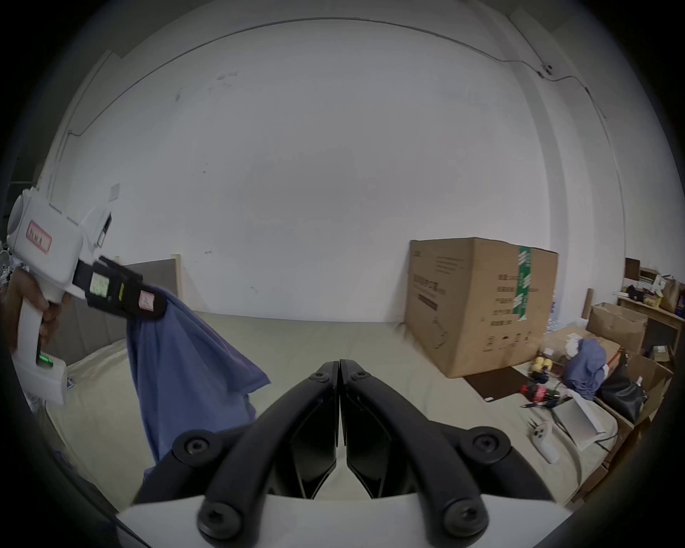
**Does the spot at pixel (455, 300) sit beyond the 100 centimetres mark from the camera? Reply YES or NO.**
NO

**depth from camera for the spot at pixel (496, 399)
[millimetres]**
445 millimetres

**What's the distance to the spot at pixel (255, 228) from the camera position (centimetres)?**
111.3 centimetres

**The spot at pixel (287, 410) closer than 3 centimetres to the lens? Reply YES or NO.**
NO

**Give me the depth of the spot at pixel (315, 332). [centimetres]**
100.9 centimetres

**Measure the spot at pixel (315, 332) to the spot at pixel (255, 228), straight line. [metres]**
0.692 metres

